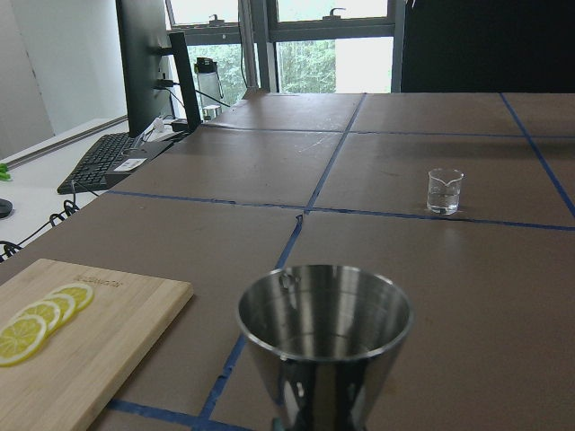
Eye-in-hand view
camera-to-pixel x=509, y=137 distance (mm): 912
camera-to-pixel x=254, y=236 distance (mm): 623
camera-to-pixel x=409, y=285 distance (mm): 500
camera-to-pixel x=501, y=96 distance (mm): 1220
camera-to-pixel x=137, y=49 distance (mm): 951
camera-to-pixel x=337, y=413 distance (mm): 184
